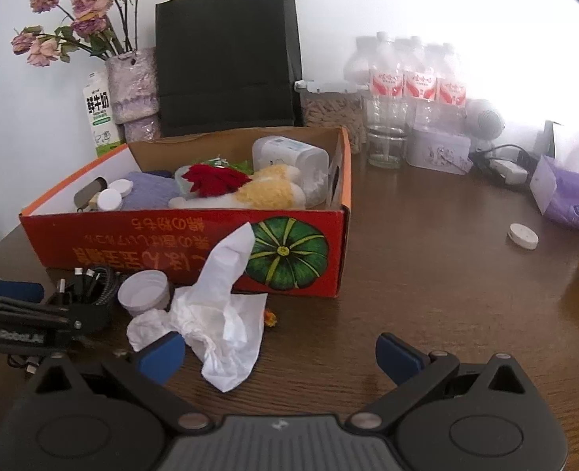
Q1. How far does the camera sit from the crumpled tissue at (221, 316)?
A1. 6.4 inches

Q2. For this image, determine the depth of the plastic container at (292, 157).
A2. 11.3 inches

Q3. How far into the scene is point (323, 183), counting from the camera?
A3. 12.3 inches

Q4. Estimate depth: point (223, 318).
A4. 6.4 inches

Q5. Say which is nearer to the lens: point (295, 88) or point (106, 156).
A5. point (106, 156)

Q6. what is distance of point (227, 108) to the camera
A6. 18.6 inches

